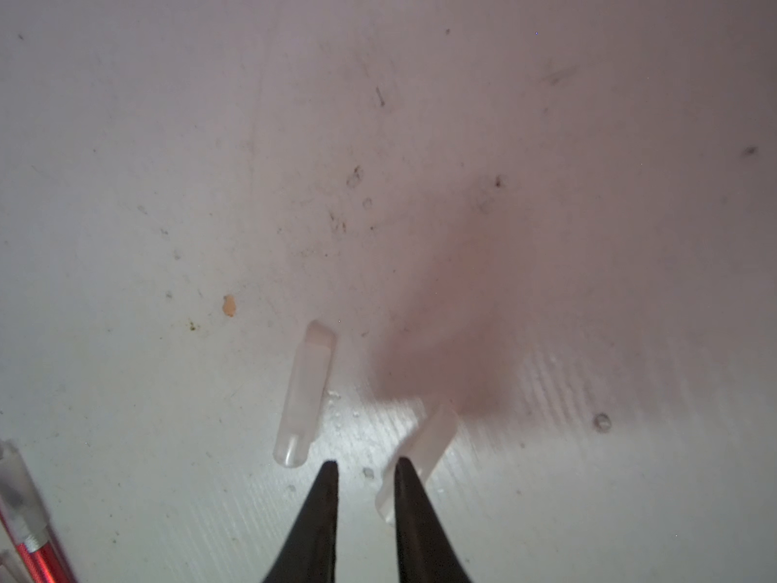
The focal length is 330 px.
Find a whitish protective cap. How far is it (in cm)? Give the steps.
Position in the image: (13, 487)
Edge pixels: (0, 460), (33, 535)
Size in pixels = √((33 - 0)² + (535 - 460)²) = 82 px
True size ≈ 4.1 cm
Distance from the camera = focal length × true size / size in pixels = 330 × 4.1 / 82 = 16.5 cm
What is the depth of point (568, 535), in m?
0.108
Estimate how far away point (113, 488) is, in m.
0.160
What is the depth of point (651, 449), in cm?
9.7
